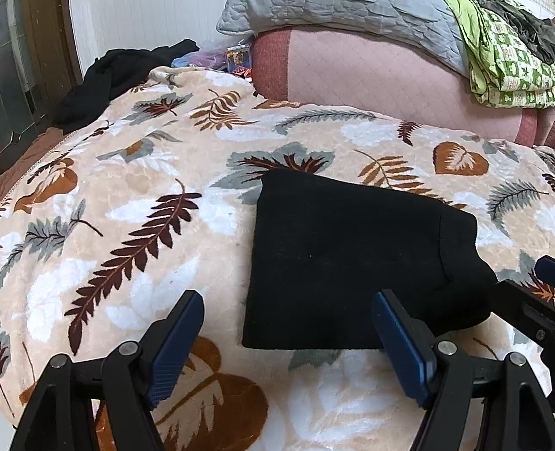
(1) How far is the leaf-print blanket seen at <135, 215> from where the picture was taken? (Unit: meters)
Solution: The depth of the leaf-print blanket seen at <135, 215> is 0.285 meters.
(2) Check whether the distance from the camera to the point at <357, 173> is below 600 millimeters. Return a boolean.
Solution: true
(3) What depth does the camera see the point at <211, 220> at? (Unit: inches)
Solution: The point at <211, 220> lies at roughly 11.2 inches from the camera.
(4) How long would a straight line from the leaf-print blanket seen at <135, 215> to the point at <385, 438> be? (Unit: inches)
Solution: The 3D distance between the leaf-print blanket seen at <135, 215> and the point at <385, 438> comes to 12.9 inches.
